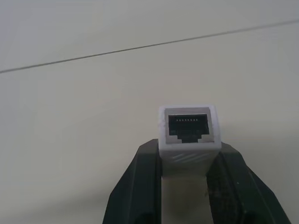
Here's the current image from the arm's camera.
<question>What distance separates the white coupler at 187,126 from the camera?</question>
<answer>Around 7.7 centimetres</answer>
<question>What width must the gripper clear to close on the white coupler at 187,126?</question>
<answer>Around 2.1 centimetres</answer>
